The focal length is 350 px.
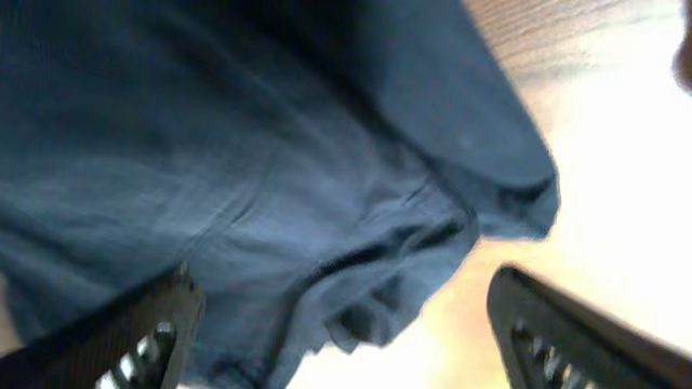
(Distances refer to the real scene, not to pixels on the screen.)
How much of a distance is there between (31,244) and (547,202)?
0.263 metres

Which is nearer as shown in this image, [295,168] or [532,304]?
[532,304]

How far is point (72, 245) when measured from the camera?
0.603ft

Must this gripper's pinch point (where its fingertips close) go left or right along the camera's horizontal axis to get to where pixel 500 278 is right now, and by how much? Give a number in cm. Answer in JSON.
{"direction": "right", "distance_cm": 4.1}

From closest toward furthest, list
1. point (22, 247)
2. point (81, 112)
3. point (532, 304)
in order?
point (532, 304) < point (81, 112) < point (22, 247)

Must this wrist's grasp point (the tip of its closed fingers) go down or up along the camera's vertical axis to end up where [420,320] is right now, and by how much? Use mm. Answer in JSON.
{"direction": "down", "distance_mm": 56}

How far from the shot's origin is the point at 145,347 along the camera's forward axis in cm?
7.9

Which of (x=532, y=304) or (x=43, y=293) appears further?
(x=43, y=293)

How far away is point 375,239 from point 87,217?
0.148 m

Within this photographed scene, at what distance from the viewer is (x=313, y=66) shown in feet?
0.493

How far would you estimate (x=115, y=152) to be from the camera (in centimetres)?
16.2

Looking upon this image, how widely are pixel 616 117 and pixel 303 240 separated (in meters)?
0.151

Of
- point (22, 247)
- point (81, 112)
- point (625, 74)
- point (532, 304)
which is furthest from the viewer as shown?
point (22, 247)

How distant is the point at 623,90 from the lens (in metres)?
0.135

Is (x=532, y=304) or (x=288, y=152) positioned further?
(x=288, y=152)

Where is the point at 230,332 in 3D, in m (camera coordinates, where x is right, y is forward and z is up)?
(-0.067, 0.210, -0.084)

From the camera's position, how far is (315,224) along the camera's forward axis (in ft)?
0.593

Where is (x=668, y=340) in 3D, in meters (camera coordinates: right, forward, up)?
(0.187, 0.200, -0.085)

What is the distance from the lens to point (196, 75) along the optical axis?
0.151 metres

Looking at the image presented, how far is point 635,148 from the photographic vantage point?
146mm

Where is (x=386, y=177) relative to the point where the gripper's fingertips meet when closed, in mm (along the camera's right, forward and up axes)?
(21, 74, 42)

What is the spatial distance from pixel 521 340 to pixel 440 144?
0.324 ft

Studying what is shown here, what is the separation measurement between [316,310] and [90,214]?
131 millimetres

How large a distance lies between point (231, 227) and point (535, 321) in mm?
145

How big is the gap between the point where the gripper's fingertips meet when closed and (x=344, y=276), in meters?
0.104

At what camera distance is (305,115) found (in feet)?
0.513

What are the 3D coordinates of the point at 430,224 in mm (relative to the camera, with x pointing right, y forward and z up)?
(46, 185, -16)
